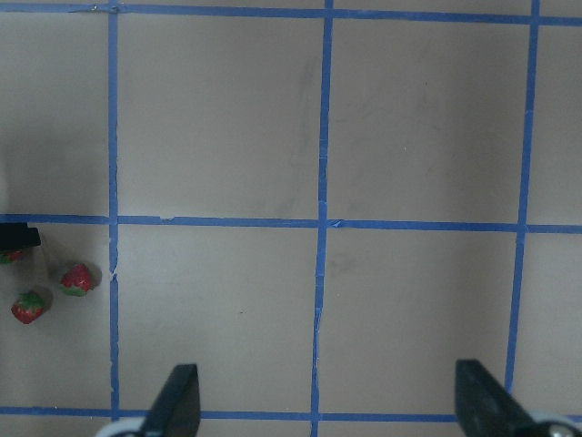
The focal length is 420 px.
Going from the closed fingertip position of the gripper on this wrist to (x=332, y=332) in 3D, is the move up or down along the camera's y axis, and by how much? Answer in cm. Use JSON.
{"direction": "down", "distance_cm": 7.8}

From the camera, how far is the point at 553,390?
0.52 metres

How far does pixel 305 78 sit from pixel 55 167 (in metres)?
0.30

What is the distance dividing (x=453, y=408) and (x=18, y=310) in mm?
523

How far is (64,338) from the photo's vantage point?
19.72 inches

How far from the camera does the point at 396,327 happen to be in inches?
20.03

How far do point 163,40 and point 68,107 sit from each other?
13.2cm

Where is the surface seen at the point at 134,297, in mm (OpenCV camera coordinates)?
(-187, 91, 499)

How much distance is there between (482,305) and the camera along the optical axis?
0.51 metres

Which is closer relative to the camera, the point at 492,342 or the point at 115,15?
the point at 115,15

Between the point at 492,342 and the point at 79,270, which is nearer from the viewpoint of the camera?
the point at 79,270

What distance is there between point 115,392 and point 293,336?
0.22 metres

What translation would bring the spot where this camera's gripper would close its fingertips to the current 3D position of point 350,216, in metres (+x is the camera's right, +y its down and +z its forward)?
(0.056, -0.062, 0.336)

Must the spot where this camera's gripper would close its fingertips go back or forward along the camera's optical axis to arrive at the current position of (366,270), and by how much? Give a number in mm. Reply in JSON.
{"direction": "forward", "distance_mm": 342}

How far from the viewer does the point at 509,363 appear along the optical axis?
1.691 ft

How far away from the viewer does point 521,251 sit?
50.4cm

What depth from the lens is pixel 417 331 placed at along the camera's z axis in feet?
1.67

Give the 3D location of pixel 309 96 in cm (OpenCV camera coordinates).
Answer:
(2.0, -14.1, 48.4)

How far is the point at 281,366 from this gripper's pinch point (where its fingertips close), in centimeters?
37.0

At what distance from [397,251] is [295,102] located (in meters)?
0.21

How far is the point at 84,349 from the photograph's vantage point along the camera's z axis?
502 millimetres

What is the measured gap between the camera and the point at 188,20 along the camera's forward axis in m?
0.47

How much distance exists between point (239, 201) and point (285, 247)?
0.250 ft

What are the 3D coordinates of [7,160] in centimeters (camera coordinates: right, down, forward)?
(-32.7, -6.8, 48.3)
